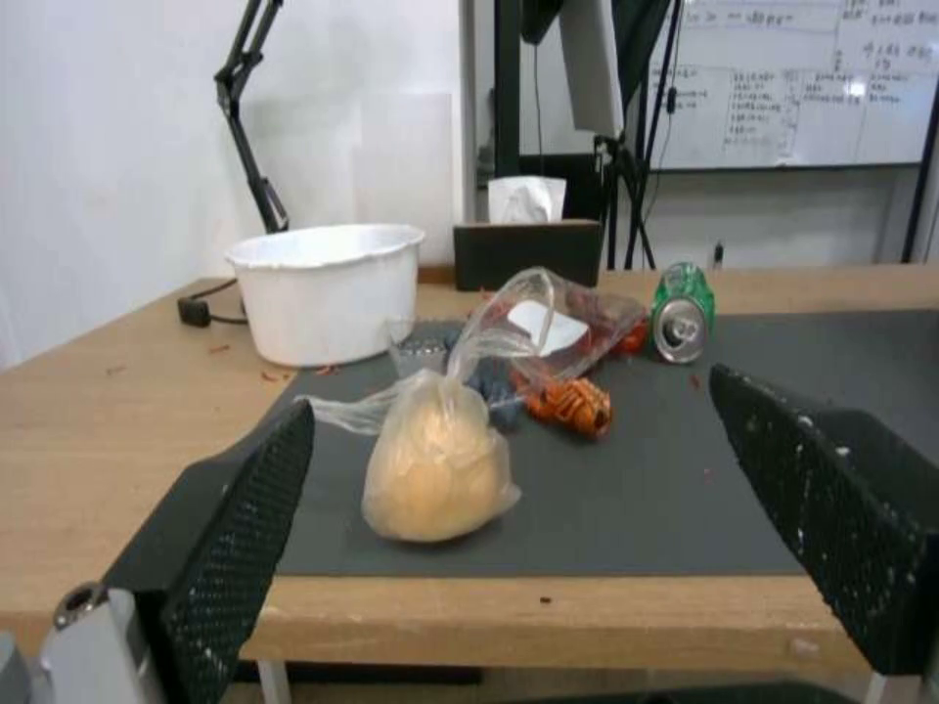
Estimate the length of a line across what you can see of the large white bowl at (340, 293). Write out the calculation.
True span ≈ 18.4 cm
Edges: (245, 304), (416, 286)
Span in pixels = √((416 - 245)² + (304 - 286)²) = 172 px
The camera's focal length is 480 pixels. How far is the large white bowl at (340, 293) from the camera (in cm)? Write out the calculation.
Distance = focal length × true span / span in pixels = 480 × 18.4 / 172 = 51.3 cm
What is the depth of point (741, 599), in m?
0.243
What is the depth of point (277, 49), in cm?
78.9
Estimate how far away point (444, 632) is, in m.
0.242
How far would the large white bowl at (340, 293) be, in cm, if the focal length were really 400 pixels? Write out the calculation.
Distance = focal length × true span / span in pixels = 400 × 18.4 / 172 = 42.8 cm
